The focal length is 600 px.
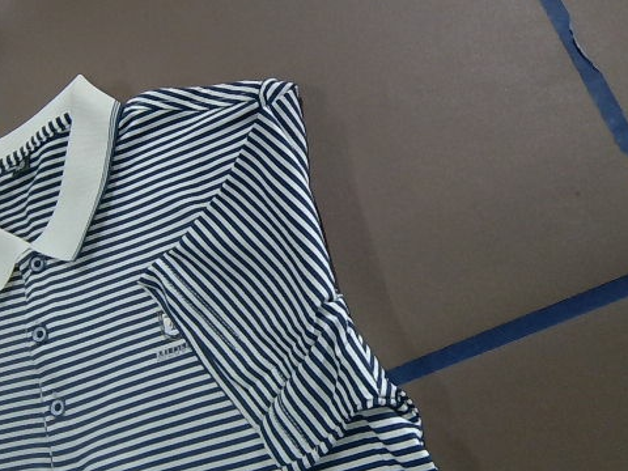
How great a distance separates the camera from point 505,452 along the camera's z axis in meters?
0.30

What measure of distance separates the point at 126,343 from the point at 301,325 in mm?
131

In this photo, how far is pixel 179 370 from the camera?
382mm

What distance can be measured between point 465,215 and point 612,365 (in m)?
0.11

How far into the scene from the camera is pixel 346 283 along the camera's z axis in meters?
0.35

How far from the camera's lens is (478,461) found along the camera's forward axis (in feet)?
1.01

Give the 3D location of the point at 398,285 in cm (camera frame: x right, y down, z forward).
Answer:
(4.8, 2.8, 34.0)

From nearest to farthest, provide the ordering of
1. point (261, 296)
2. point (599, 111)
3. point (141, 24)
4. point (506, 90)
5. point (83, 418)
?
point (599, 111)
point (506, 90)
point (261, 296)
point (83, 418)
point (141, 24)

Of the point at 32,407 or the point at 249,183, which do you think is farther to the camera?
the point at 32,407

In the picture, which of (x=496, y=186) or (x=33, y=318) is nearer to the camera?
(x=496, y=186)

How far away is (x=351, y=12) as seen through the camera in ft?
1.25

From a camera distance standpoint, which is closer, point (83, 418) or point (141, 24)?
point (83, 418)

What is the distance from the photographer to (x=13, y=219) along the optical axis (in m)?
0.46

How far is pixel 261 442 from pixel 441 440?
0.10m

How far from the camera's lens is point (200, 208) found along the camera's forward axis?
39.3 centimetres

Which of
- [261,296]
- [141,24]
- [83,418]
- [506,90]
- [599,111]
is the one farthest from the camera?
[141,24]

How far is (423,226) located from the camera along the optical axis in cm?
33.9

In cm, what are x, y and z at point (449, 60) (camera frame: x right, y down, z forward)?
(8.0, -10.3, 34.9)

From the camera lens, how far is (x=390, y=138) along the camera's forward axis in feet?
1.17

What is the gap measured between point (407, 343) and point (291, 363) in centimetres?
6.7

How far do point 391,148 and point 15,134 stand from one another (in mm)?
293

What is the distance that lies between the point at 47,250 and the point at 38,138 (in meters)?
0.09

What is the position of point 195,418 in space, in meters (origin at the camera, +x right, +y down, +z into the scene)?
(-0.071, 0.110, 0.372)
